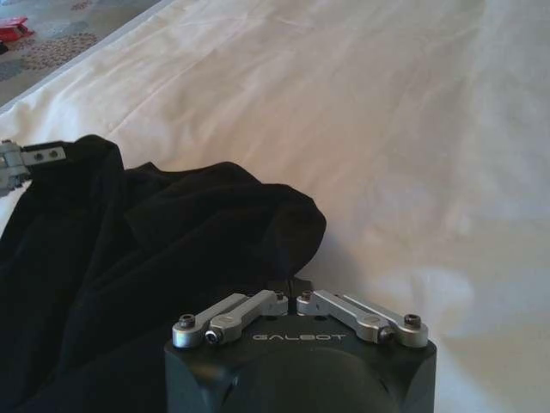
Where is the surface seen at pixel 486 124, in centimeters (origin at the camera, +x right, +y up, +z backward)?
(22.8, 8.9, -35.3)

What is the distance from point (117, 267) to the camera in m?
0.221

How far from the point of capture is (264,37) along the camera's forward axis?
55.4 cm

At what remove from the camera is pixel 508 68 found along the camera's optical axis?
403 mm

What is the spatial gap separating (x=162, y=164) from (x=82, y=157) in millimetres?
95

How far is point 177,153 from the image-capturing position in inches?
15.50

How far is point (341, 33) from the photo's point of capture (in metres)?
0.533

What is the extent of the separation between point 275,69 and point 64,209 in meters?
0.337

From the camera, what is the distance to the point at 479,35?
1.520 ft

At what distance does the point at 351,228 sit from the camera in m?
0.297

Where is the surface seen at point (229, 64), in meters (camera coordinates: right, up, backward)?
(-0.064, 0.219, -0.509)

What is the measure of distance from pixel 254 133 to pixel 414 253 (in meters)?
0.223

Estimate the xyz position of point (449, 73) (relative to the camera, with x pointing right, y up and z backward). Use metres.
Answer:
(0.223, 0.169, -0.419)

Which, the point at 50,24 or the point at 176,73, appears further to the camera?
the point at 50,24

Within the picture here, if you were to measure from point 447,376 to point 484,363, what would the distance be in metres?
0.026

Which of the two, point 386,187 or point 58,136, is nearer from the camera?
point 386,187

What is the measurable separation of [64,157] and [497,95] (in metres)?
0.451

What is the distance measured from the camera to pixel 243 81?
0.475m

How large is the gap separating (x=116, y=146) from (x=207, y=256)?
6.30 inches

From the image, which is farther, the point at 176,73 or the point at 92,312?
the point at 176,73

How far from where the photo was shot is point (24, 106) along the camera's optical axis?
0.533m

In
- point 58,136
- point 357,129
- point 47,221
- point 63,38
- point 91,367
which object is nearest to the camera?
point 91,367

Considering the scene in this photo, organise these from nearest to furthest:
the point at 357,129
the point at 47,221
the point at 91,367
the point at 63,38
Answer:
the point at 91,367 < the point at 47,221 < the point at 357,129 < the point at 63,38
